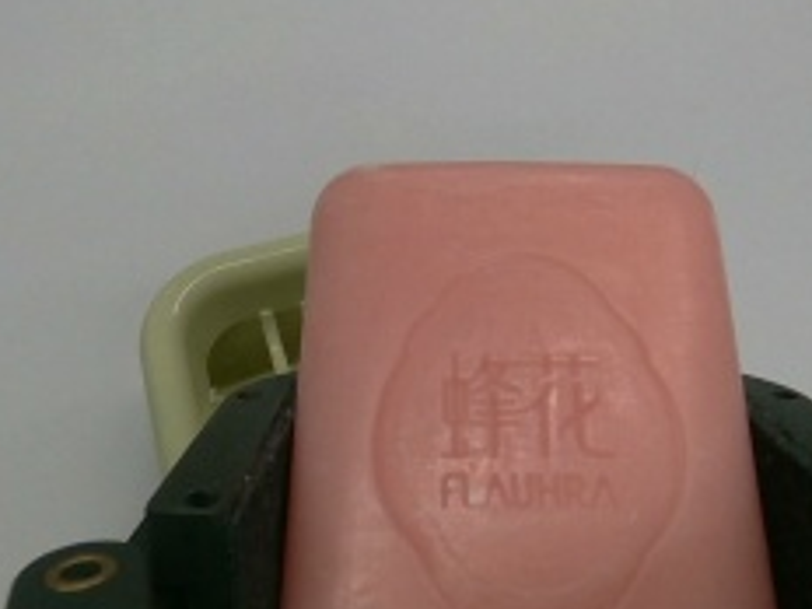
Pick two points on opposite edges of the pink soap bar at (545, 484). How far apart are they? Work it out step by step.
True span ≈ 4.9 cm
Opposite edges: (292, 484), (754, 484)
Apparent span = 754 - 292 = 462 px
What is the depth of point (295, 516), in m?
0.080
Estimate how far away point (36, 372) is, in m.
0.174
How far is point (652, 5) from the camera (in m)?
0.247
